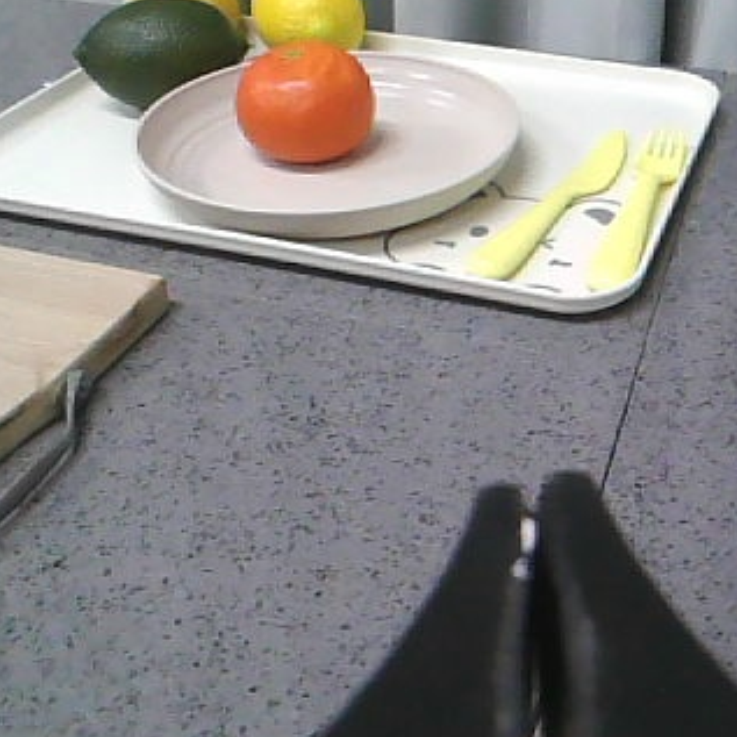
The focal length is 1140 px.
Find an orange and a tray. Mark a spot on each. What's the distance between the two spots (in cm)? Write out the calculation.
Orange: pixel (305, 98), depth ≈ 57.6 cm
Tray: pixel (56, 156), depth ≈ 62.2 cm
Gap across the image ≈ 14.5 cm
Depth gap = 62.2 - 57.6 = 4.6 cm
Total distance = √(gap across the image² + depth gap²) = √(14.5² + 4.6²) = 15.2 cm
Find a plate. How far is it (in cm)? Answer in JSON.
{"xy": [445, 133], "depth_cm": 65.2}
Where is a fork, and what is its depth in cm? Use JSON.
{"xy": [661, 161], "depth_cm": 61.0}
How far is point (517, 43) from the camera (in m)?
0.806
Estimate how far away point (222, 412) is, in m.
0.443
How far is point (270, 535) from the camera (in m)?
0.388
